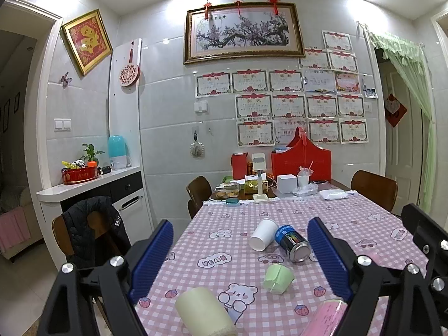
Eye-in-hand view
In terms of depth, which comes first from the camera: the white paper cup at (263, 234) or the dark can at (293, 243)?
Should be the dark can.

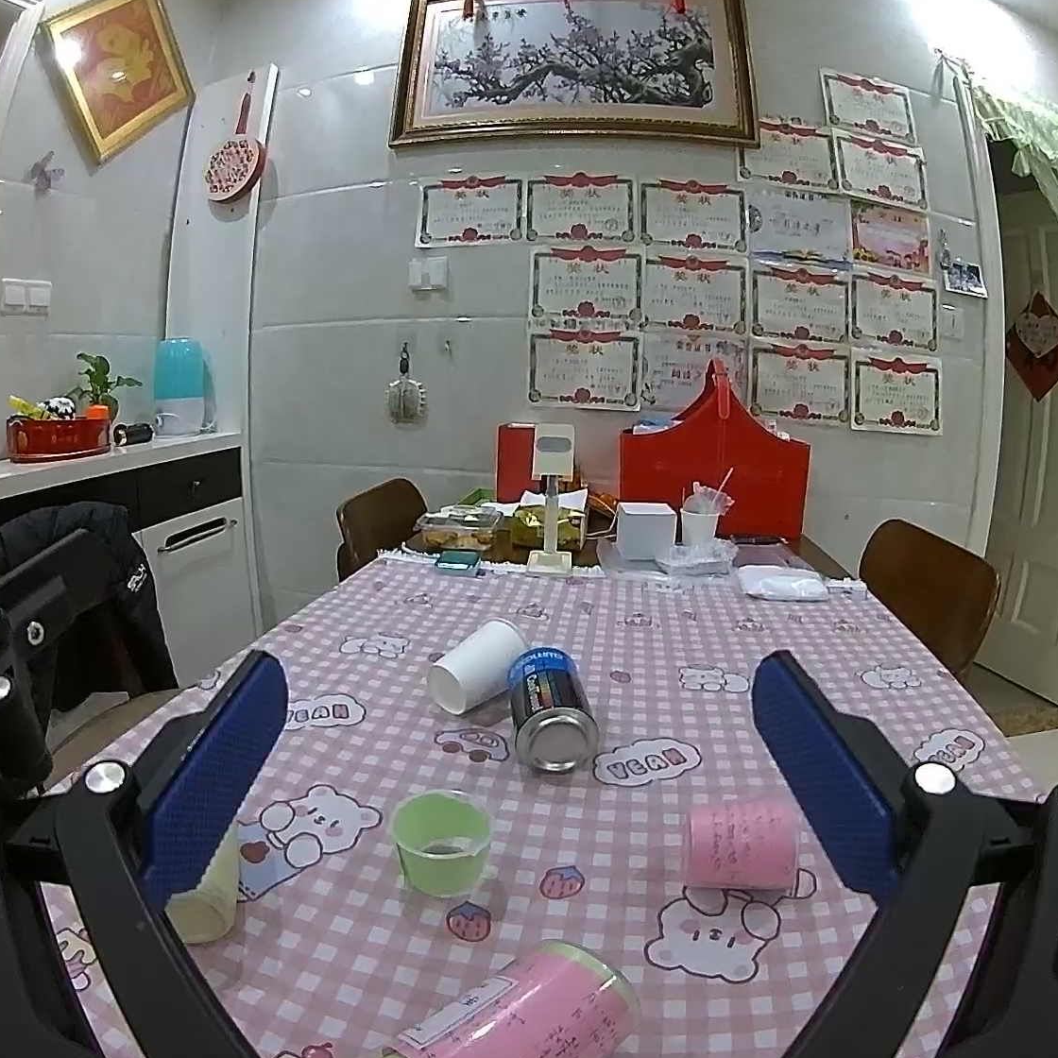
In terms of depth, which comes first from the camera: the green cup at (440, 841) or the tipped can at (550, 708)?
Should be the green cup.

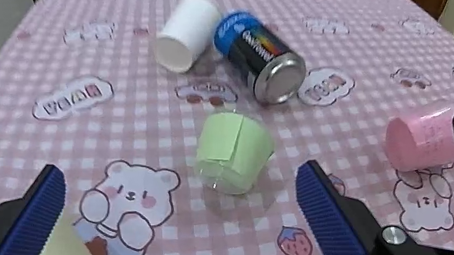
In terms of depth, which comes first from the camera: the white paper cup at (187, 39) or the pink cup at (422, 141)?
Should be the pink cup.

